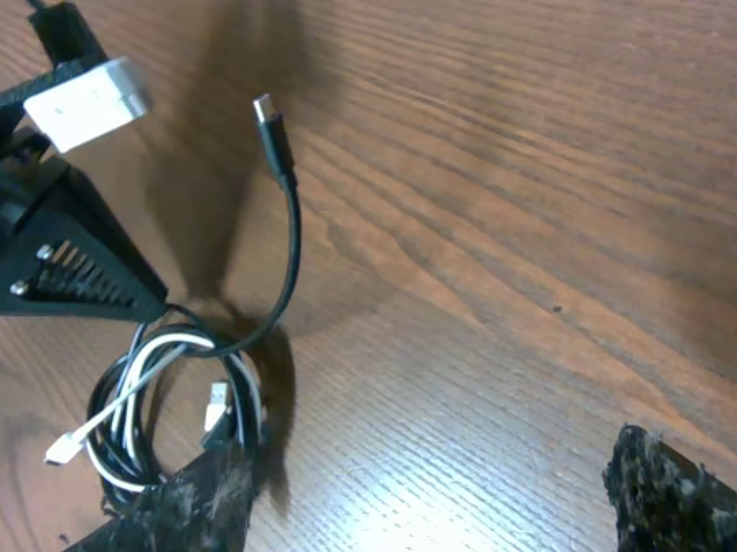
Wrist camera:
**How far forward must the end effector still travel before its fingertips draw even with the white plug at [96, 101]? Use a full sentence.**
The fingertips would draw even with the white plug at [96, 101] after a forward move of 6.1 in.

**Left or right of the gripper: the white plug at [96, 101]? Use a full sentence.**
Relative to the end effector, the white plug at [96, 101] falls on the left.

